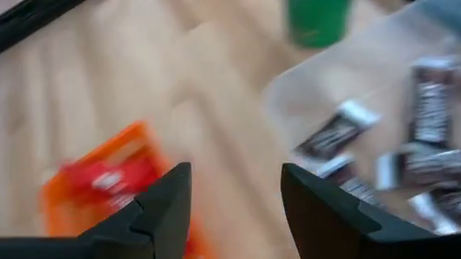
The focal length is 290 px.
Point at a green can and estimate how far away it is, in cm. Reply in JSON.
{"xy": [316, 9], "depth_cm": 24.5}
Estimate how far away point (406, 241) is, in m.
0.048
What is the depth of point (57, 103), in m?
0.383
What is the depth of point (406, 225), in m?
0.063
